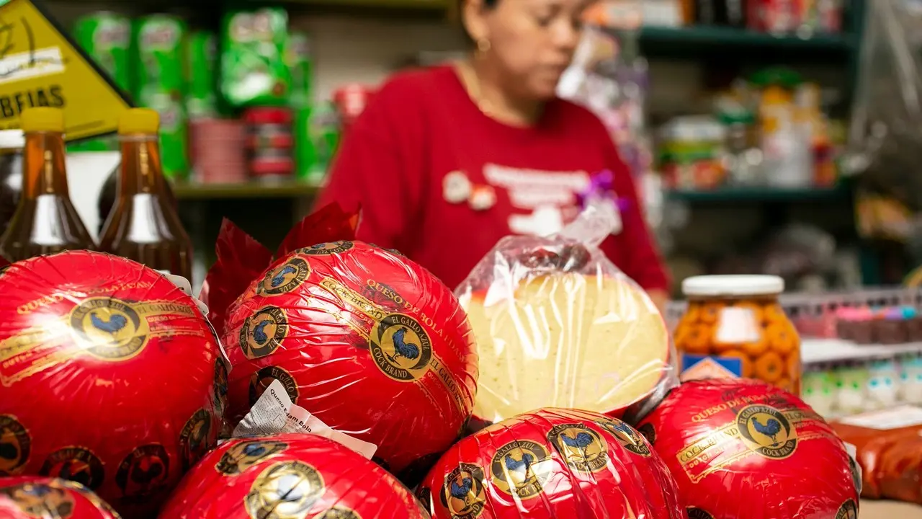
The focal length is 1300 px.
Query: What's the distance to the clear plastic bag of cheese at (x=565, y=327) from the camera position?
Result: Around 34.3 in
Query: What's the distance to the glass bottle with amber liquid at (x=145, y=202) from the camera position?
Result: Around 35.6 in
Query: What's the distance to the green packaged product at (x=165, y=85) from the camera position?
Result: Around 80.0 in
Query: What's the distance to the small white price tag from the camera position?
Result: Around 28.0 in
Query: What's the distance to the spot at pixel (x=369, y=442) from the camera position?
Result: Around 28.3 in
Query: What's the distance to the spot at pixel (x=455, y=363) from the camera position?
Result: Around 29.3 in
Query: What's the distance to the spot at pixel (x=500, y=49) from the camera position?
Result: Around 61.8 in
